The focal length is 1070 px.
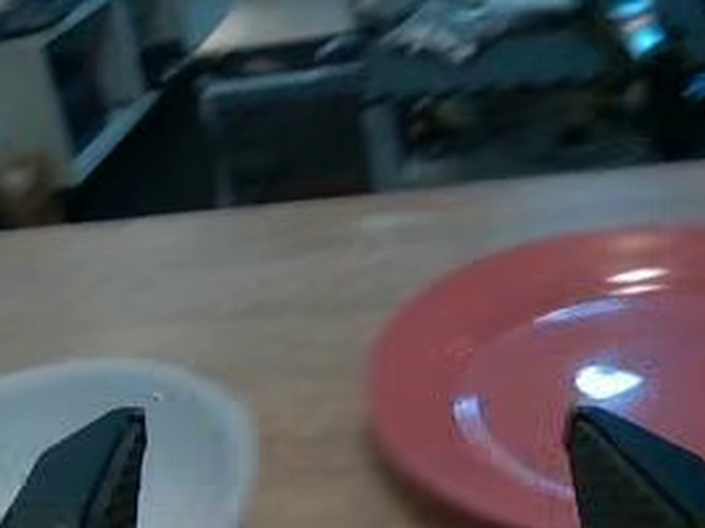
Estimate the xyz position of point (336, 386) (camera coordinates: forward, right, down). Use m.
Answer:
(0.427, -0.007, 0.049)

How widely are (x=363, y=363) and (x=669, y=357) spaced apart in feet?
0.38

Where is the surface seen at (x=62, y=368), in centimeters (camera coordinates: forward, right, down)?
(37.8, -10.5, 3.8)

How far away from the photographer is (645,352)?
411mm

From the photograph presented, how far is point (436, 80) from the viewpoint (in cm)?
149.9

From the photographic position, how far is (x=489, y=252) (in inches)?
20.19

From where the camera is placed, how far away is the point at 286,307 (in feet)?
1.63

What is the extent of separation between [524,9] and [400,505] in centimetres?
131.5

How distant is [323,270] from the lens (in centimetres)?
52.5

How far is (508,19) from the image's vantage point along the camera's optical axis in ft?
5.17

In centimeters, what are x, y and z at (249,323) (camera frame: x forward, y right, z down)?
(48.7, -4.8, 2.7)

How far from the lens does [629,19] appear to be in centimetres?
143.3

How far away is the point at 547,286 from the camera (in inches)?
17.93

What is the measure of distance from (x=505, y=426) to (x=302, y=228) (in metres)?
0.22

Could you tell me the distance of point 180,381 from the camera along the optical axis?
35.9 centimetres
